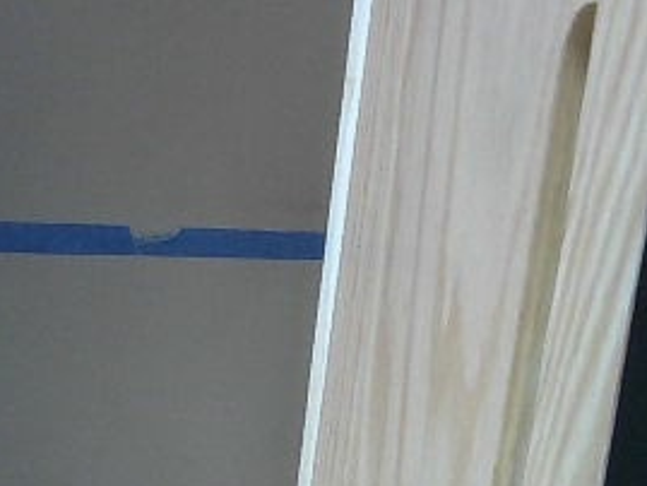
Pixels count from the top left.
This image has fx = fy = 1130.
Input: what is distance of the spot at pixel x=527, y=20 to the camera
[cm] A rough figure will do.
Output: Roughly 26 centimeters.
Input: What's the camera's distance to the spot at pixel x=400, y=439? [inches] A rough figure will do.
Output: Looks like 12 inches.
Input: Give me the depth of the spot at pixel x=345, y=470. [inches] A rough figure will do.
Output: Maybe 14 inches.
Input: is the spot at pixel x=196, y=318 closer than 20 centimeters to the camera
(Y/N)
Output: N
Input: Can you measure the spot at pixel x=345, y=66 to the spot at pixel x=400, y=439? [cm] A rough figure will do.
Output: About 13 centimeters.
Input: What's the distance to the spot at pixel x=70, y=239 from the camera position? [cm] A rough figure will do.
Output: Around 36 centimeters.
